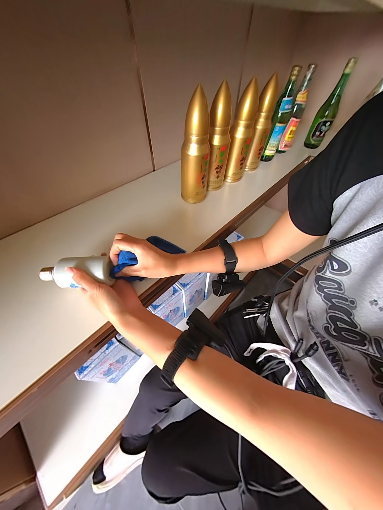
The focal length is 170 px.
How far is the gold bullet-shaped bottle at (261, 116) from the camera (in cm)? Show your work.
Opposite edges: (272, 75), (253, 171)
Actual span ≈ 31.4 cm
Span in pixels = √((272 - 253)² + (171 - 75)²) = 98 px
Distance = focal length × actual span / span in pixels = 170 × 31.4 / 98 = 54.5 cm
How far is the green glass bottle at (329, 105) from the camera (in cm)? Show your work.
Opposite edges: (355, 56), (309, 148)
Actual span ≈ 40.9 cm
Span in pixels = √((355 - 309)² + (148 - 56)²) = 103 px
Distance = focal length × actual span / span in pixels = 170 × 40.9 / 103 = 67.5 cm
